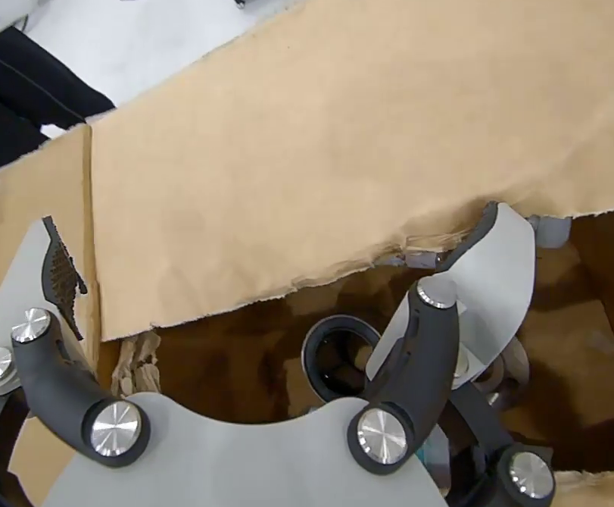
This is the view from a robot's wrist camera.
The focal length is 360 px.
Not the pixel distance, the real one: how far is the point at <183, 32> from the point at <221, 22>? -> 19 cm
what is distance of the point at <183, 24> to the camera -> 136 cm
Taking the point at <221, 22> as the reference, how far behind it is the point at <108, 45> in depth? -> 23 cm
How far does the point at <183, 32> lie from the point of view of this shot? -> 135 cm
how far between the point at <183, 24> and the point at <108, 45> -> 47 cm
